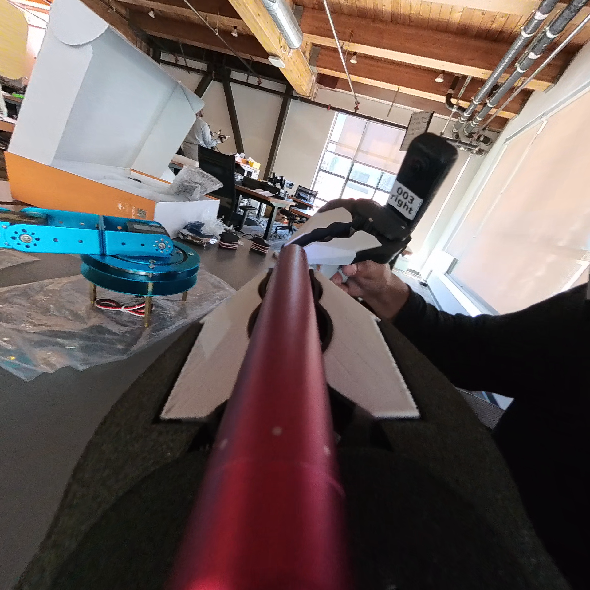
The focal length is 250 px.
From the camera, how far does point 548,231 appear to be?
213.6cm

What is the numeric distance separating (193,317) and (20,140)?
0.49 m

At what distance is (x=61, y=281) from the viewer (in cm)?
30.5

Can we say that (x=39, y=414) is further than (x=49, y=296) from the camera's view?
No

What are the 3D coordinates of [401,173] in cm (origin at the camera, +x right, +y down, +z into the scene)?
(11.2, -12.8, 26.1)

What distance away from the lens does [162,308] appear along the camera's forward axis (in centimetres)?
32.6

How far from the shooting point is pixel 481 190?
436.1 cm

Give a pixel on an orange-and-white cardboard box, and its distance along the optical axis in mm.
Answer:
(83, 127), 541 mm

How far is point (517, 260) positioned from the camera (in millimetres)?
2379

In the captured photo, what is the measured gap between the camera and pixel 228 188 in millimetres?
2275

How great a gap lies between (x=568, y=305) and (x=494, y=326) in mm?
85

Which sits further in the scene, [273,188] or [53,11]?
[273,188]

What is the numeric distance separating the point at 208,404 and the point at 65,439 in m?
0.18

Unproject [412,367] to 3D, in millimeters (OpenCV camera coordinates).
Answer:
(36, 22, 76)

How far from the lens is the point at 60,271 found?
331 mm

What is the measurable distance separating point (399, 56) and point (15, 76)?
4714 mm

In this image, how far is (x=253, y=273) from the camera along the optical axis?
54.4 cm

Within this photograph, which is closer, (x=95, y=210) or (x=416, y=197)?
(x=416, y=197)
